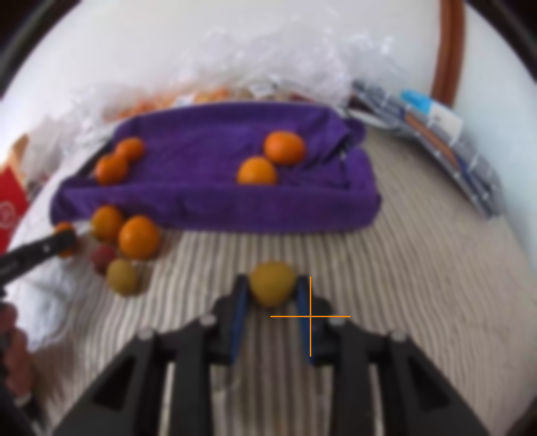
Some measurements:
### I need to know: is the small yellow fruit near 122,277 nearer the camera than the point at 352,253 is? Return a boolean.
True

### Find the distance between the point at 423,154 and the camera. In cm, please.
26.5 cm.

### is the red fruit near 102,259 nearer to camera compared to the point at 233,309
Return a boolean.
False

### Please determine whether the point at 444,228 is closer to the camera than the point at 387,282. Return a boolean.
False

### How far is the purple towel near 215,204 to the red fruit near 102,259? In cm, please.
9.9 cm.

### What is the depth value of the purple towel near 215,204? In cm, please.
13.7 cm.

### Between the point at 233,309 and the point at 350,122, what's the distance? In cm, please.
28.2 cm.

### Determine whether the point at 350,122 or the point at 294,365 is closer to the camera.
The point at 294,365.

